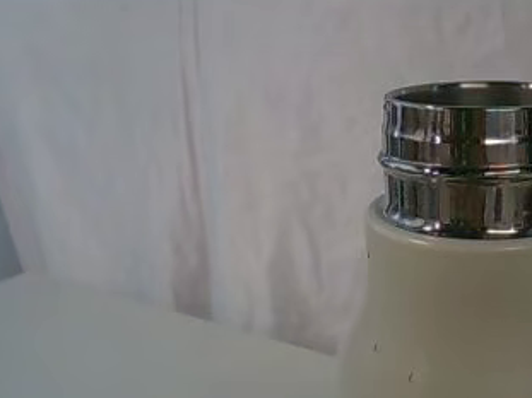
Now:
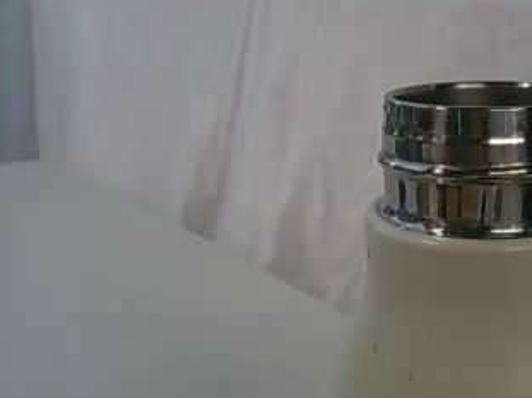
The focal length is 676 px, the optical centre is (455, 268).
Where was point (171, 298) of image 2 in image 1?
[167, 393]
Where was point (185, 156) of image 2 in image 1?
[160, 234]
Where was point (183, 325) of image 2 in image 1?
out of view
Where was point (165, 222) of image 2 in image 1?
[152, 310]
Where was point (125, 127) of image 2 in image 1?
[94, 219]
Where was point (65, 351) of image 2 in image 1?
out of view
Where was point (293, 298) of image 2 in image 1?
[299, 359]
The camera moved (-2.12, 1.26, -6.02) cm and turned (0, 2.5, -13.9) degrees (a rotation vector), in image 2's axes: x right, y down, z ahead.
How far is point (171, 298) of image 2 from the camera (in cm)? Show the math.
Same point in image 1: (167, 393)
Lens distortion: small
Without the rotation = (167, 393) rotated by (0, -2.5, 13.9) degrees = (109, 318)
Parallax in x = 109 − 171 = -62 px
Pixels from centre = 109 − 455 = -346 px
Depth = (focal length × move right − pixels from centre × move ahead) / parallax = (676 × (-2.12) − (-346) × (-6.02)) / (-62) = (-1433.12 − 2082.92) / (-62) = -3516.04 / (-62) = 56.7 cm
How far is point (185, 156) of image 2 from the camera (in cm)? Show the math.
Same point in image 1: (160, 234)
Lens distortion: small
Without the rotation = (160, 234) rotated by (0, -2.5, 13.9) degrees = (142, 158)
Parallax in x = 142 − 185 = -43 px
Pixels from centre = 142 − 455 = -313 px
Depth = (focal length × move right − pixels from centre × move ahead) / parallax = (676 × (-2.12) − (-313) × (-6.02)) / (-43) = (-1433.12 − 1884.26) / (-43) = -3317.38 / (-43) = 77.1 cm
